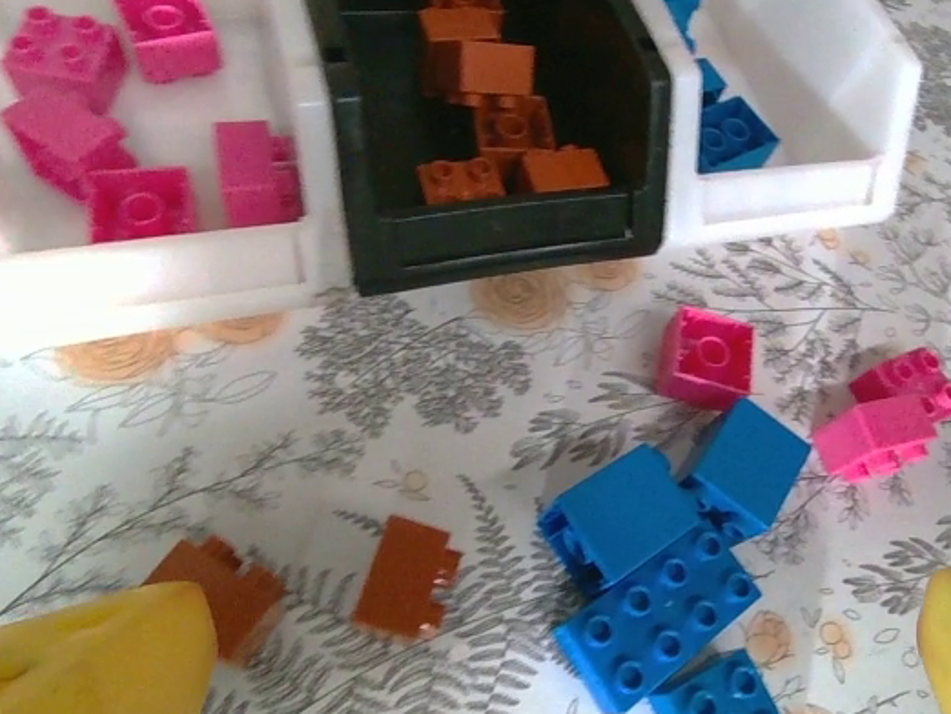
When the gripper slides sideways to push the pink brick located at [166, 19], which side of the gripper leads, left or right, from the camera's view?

left

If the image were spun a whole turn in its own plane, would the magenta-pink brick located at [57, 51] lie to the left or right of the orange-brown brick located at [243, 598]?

left

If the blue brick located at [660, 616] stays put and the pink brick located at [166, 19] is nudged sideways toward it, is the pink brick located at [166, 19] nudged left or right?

right

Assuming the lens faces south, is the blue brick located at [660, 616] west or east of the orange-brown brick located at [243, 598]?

west

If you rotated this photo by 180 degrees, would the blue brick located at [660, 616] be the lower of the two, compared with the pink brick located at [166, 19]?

no

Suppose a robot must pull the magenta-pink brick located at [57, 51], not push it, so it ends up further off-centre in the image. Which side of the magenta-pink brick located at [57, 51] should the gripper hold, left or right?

left

